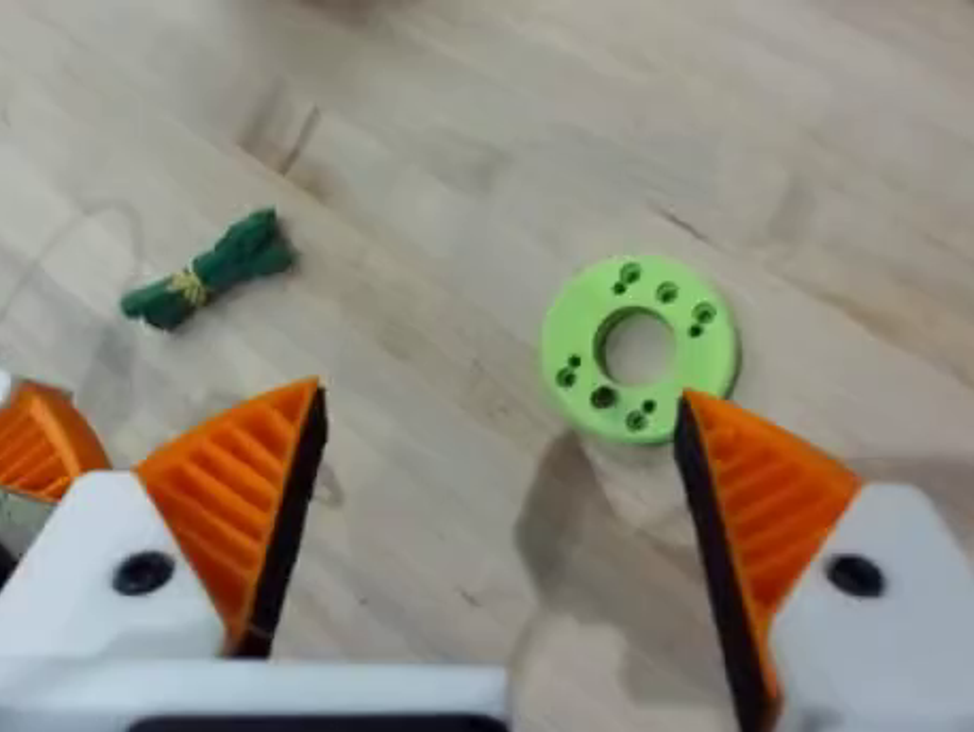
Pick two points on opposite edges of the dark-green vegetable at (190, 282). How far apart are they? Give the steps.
True size ≈ 10.0 cm
Edge pixels: (126, 316), (284, 233)
Size in pixels = √((284 - 126)² + (316 - 233)²) = 178 px
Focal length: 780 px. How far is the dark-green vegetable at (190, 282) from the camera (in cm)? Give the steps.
Distance = focal length · true size / size in pixels = 780 · 10.0 / 178 = 43.8 cm
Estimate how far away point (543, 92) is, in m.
0.406
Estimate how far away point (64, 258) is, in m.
0.493
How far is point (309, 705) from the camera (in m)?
0.112
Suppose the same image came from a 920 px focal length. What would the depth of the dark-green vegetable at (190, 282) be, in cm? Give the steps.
Distance = focal length · true size / size in pixels = 920 · 10.0 / 178 = 51.7 cm
